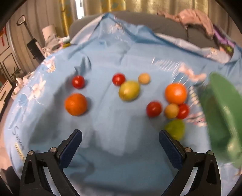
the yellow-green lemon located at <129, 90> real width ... 39mm.
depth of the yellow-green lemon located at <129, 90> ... 158mm.
